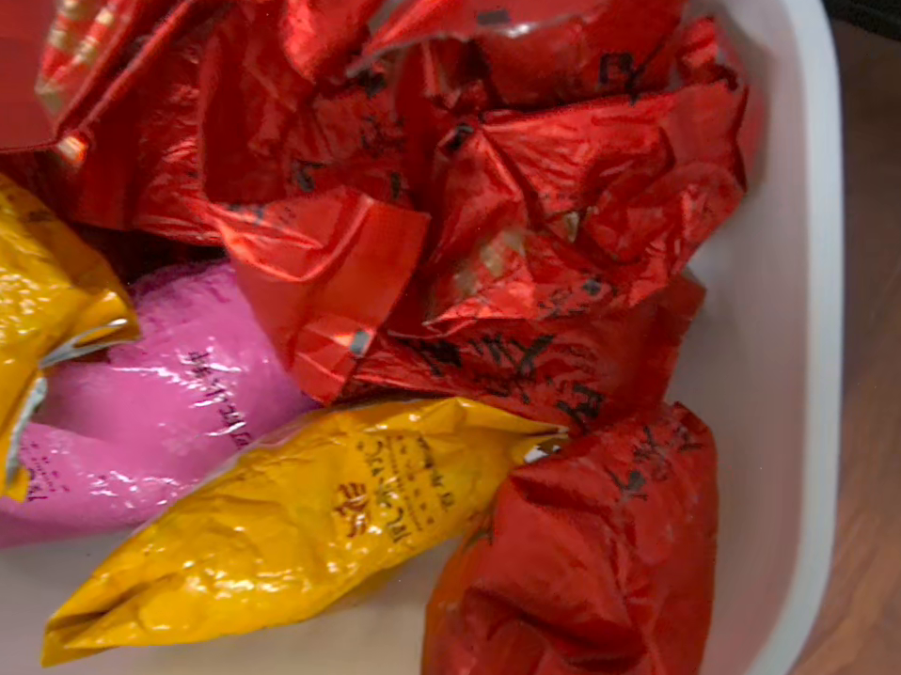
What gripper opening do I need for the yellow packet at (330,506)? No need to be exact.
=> 37 millimeters
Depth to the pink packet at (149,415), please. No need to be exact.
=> 151 millimeters
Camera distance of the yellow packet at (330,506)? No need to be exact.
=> 134 millimeters
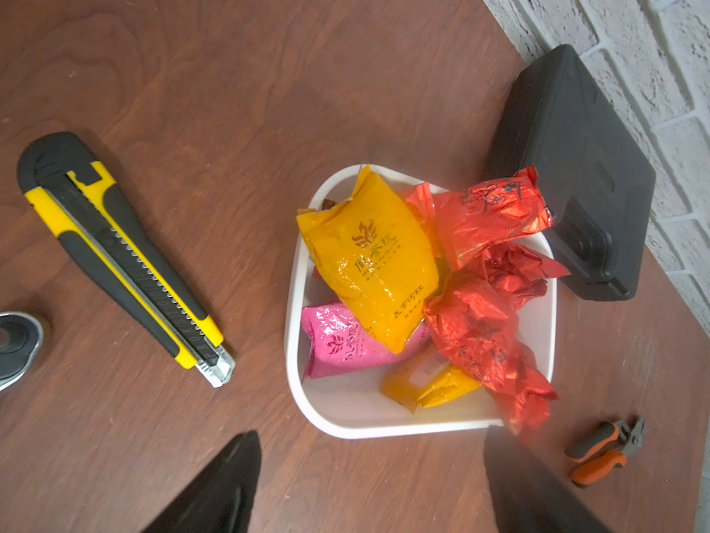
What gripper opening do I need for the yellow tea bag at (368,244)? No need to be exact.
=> 67 millimeters
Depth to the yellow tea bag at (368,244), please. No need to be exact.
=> 180 millimeters
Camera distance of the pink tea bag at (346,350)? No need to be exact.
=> 227 millimeters
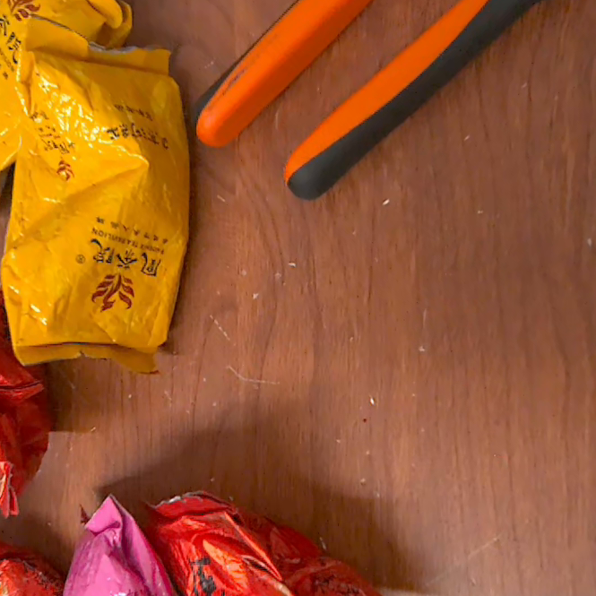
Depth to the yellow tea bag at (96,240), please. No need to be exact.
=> 191 millimeters
